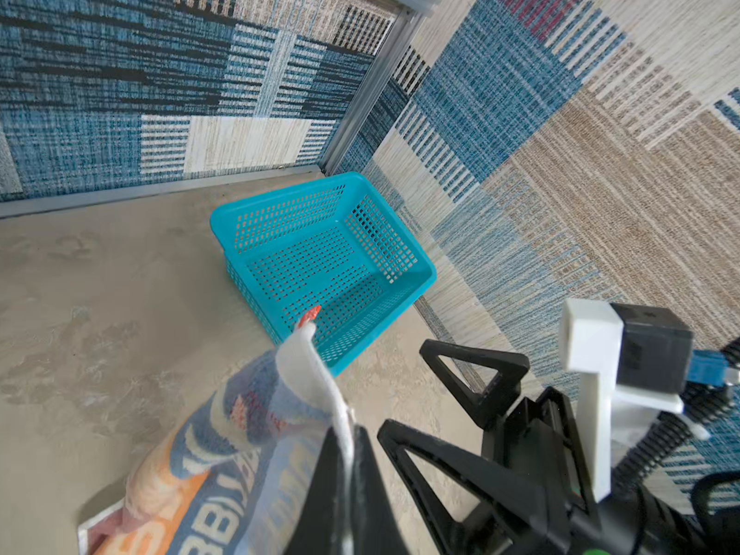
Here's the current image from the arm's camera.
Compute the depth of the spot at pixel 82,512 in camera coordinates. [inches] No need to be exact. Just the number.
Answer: 11
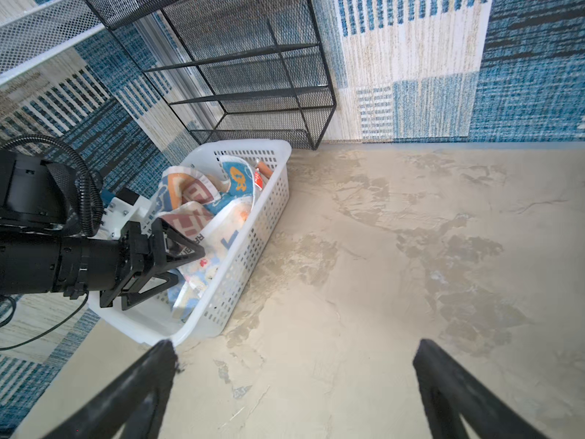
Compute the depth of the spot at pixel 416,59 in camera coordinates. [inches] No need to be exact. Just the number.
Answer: 16
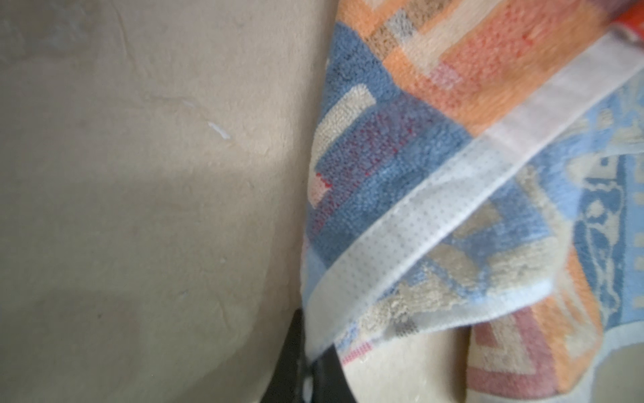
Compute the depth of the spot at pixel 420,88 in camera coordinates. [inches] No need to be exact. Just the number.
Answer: 3
